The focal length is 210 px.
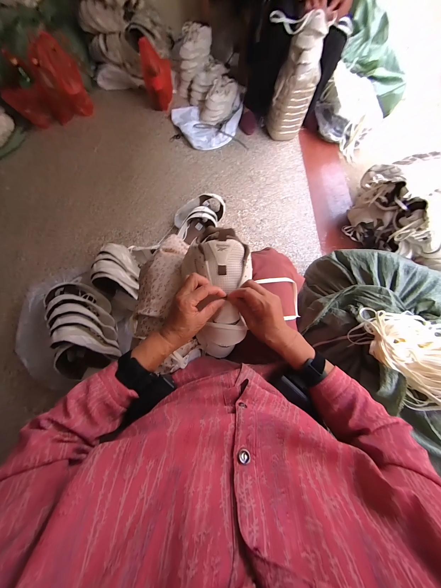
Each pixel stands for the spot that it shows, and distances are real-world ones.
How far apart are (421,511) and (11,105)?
1935mm

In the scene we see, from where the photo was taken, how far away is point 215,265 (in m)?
0.374

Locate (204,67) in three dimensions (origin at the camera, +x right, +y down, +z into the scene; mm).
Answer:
(-93, -1305, 1182)

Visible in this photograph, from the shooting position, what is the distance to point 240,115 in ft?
3.933

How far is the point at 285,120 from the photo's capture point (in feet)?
3.656

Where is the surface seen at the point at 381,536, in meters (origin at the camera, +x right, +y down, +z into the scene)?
(0.129, 0.194, 0.164)

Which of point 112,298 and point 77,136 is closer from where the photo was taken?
point 112,298

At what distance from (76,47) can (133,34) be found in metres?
0.333

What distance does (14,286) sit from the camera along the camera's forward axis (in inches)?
31.67

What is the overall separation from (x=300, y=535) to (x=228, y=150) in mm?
1428

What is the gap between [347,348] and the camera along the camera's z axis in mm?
630

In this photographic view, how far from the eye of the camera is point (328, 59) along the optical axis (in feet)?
3.031

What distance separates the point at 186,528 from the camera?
150 millimetres

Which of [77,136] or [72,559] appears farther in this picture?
[77,136]

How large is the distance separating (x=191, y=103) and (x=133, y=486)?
175.5 centimetres

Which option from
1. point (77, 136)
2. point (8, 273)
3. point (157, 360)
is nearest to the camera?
point (157, 360)

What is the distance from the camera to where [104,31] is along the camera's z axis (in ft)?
3.783

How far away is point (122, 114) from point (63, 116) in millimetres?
310

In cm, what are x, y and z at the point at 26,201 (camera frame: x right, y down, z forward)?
(-89.1, -42.5, 93.9)

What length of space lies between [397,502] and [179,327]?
30.3 centimetres

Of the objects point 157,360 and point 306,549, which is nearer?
point 306,549

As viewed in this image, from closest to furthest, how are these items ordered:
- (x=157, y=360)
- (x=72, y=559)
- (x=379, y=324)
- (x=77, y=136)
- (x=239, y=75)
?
(x=72, y=559), (x=157, y=360), (x=379, y=324), (x=77, y=136), (x=239, y=75)

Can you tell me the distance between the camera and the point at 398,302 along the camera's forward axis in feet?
1.940
